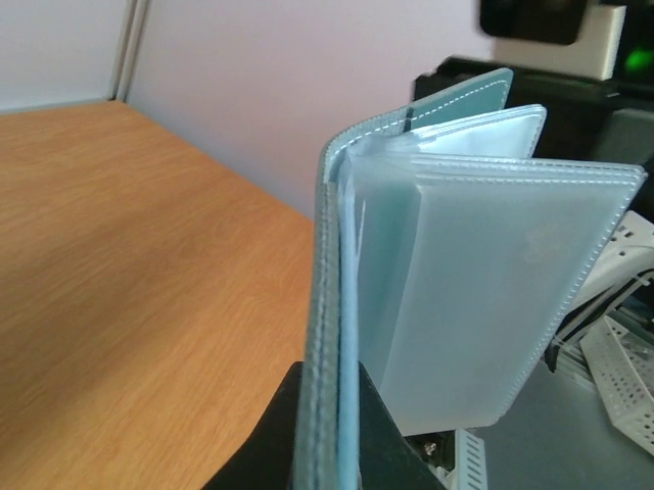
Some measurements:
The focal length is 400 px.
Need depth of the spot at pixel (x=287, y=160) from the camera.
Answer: 77.7 centimeters
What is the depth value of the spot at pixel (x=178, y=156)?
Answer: 73.5 centimeters
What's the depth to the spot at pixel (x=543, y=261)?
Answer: 13.2 centimeters
